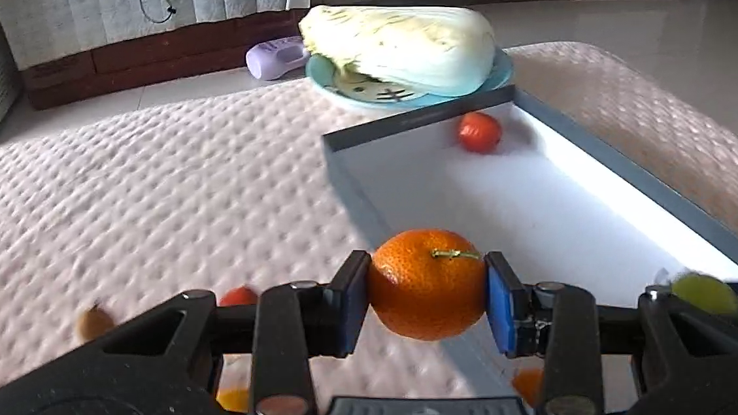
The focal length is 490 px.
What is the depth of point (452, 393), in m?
0.221
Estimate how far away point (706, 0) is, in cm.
300.6
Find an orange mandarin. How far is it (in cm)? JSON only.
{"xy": [427, 285], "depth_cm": 13.4}
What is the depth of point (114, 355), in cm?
6.3
